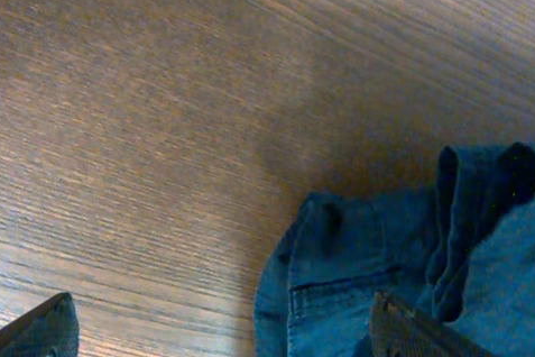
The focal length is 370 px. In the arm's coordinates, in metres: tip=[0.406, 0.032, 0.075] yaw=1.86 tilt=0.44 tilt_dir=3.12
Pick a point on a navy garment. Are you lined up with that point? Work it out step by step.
Navy garment: at (498, 262)
Going straight down, the gripper lands at: (200, 243)
Offset right in the picture ~ 0.122 m
Offset up in the picture ~ 0.000 m
Picture right, in the arm's axes = (cos(yaw), sin(yaw)) = (cos(1.86), sin(1.86)) = (-0.285, 0.958)
Picture up, in the arm's axes = (-sin(yaw), cos(yaw)) = (-0.958, -0.285)
Move = offset right * picture right + offset up * picture up = 0.122 * (-0.285, 0.958) + 0.000 * (-0.958, -0.285) = (-0.035, 0.117) m
Goal = tip + move = (0.406, 0.032) + (-0.035, 0.117) = (0.371, 0.149) m
Length of the move = sqrt((-0.035)**2 + 0.117**2) = 0.122 m
Lined up (within 0.02 m)? 0.122 >= 0.02, so no
